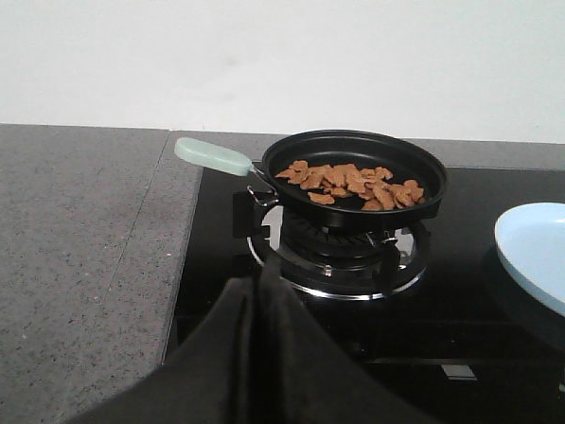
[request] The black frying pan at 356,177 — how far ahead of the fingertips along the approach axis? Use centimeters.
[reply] 31.4 cm
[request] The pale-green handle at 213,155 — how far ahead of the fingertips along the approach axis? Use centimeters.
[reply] 26.8 cm
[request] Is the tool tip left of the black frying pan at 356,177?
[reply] yes
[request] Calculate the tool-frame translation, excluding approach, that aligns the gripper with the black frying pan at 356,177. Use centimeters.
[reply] 9.1 cm right; 5.2 cm down
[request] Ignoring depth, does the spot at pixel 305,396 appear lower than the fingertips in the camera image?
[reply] yes
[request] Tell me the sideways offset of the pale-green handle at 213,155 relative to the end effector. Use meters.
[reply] 0.035 m left
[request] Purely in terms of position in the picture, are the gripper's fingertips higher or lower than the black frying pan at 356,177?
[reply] lower
